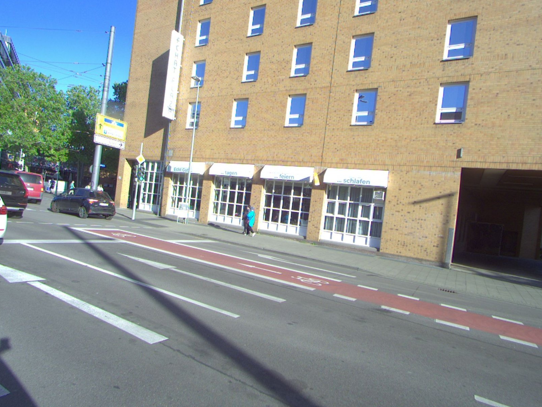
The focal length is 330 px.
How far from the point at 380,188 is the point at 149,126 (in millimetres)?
17583

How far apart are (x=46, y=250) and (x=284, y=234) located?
42.1 ft

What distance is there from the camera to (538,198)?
909 inches

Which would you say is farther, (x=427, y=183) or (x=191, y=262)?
(x=427, y=183)

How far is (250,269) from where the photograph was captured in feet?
29.6

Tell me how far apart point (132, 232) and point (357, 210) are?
10.8 metres

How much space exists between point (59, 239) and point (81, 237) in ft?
3.74

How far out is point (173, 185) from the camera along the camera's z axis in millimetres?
23717

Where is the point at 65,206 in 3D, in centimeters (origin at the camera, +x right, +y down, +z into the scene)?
(-1091, 16, 1735)

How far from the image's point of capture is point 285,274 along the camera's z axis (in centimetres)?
896

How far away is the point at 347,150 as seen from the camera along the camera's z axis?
1743 cm

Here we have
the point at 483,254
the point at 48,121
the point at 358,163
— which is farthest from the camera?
the point at 48,121

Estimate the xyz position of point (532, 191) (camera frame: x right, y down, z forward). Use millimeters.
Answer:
(15103, -681, 19920)

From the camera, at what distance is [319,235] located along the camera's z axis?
17805 mm

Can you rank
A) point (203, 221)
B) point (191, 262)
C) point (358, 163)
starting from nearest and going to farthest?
point (191, 262) → point (358, 163) → point (203, 221)

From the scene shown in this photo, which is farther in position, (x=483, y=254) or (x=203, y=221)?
(x=483, y=254)

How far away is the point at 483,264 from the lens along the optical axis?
699 inches

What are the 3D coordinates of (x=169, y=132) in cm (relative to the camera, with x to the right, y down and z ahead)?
(-730, -485, 2376)

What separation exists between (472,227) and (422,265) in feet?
46.8

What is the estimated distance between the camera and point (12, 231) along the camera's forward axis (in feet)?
21.4

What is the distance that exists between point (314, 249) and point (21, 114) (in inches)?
2250

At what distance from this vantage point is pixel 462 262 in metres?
17.1

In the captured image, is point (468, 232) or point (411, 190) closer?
point (411, 190)
